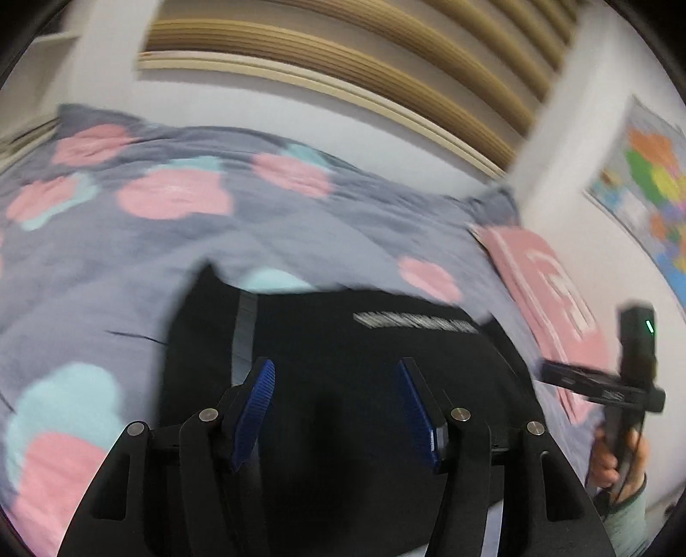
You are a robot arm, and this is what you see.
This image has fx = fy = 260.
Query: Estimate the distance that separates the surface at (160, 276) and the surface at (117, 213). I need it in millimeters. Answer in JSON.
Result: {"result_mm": 175}
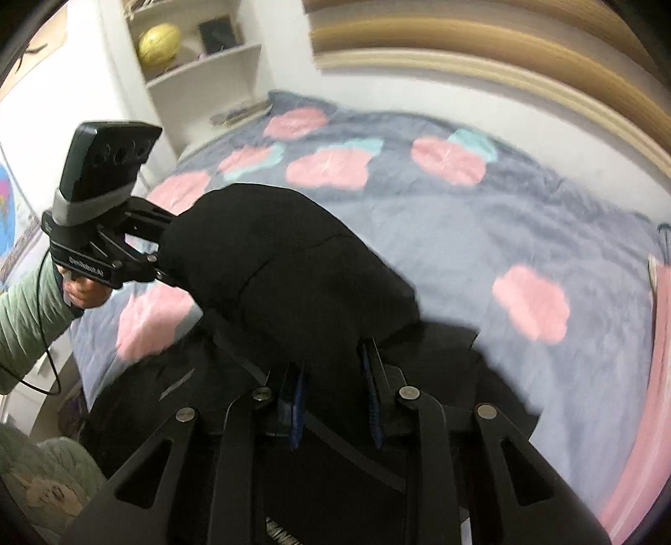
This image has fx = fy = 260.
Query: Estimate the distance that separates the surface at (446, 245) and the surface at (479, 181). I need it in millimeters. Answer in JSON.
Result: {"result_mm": 251}
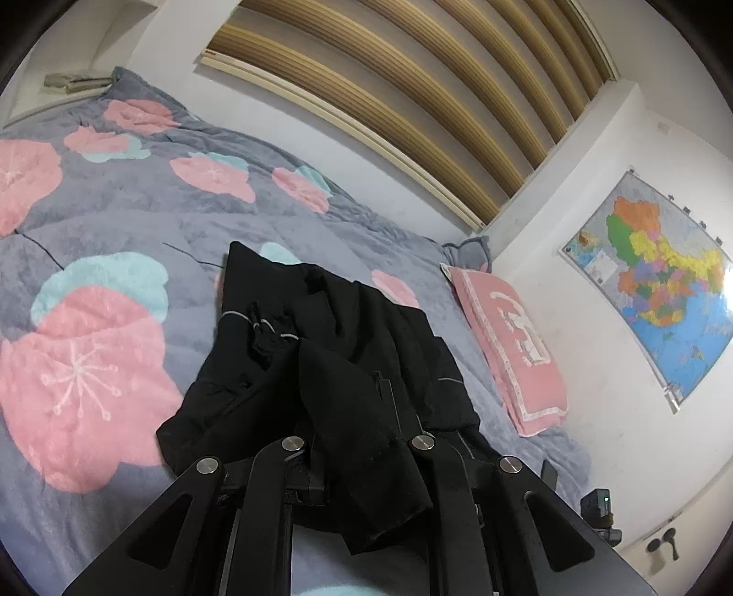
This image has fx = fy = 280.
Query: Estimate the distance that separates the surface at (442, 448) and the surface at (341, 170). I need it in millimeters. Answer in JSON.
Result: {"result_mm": 1082}
